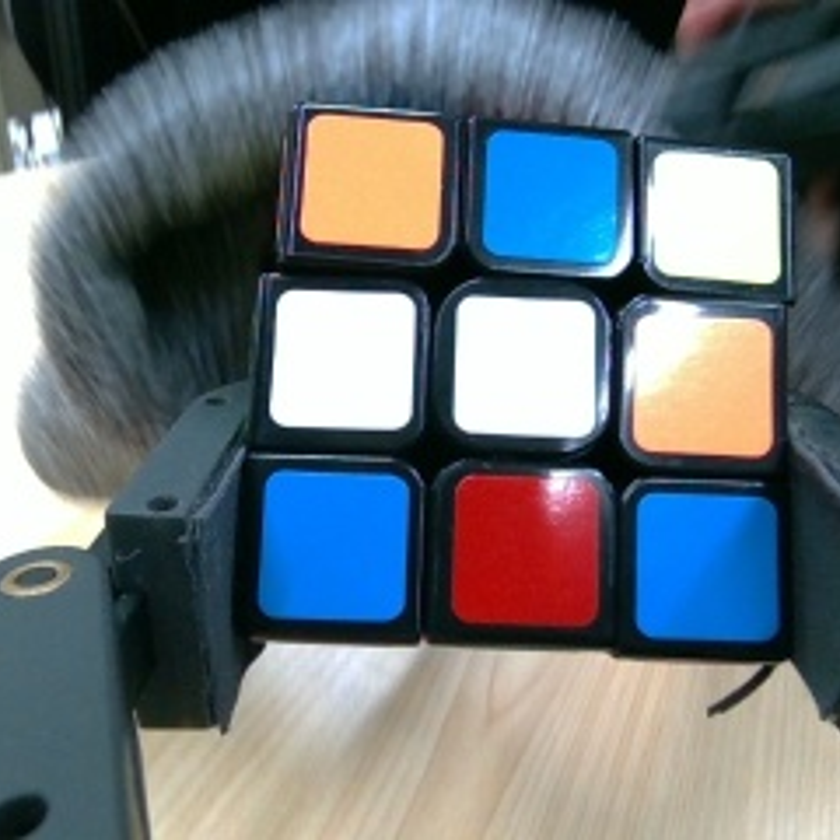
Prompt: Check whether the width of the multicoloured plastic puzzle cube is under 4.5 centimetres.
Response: no

